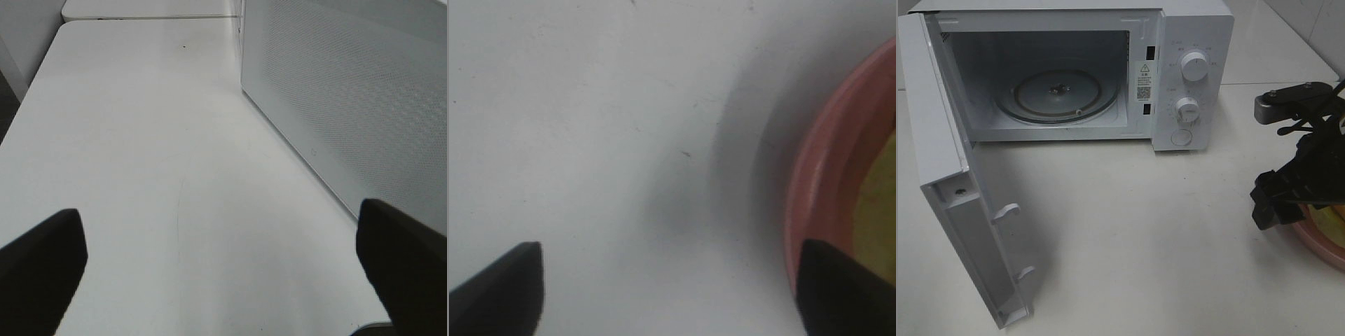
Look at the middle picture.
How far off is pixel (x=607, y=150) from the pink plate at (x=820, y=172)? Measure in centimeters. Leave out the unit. 11.1
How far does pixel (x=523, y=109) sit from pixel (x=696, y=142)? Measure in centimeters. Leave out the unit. 9.2
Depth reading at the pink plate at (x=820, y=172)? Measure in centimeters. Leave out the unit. 21.6
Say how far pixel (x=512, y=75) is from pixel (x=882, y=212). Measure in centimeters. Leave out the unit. 19.5
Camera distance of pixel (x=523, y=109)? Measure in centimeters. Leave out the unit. 21.6
